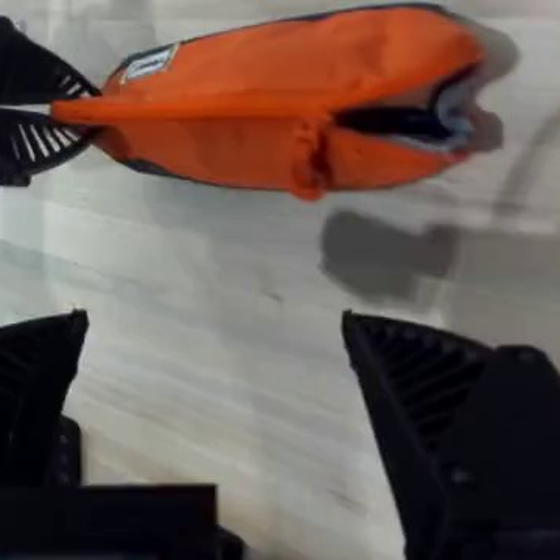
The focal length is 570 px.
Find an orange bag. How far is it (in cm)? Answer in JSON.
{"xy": [307, 106], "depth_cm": 23.2}
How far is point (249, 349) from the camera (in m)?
0.39
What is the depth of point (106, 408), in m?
0.48
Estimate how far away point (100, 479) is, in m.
0.51
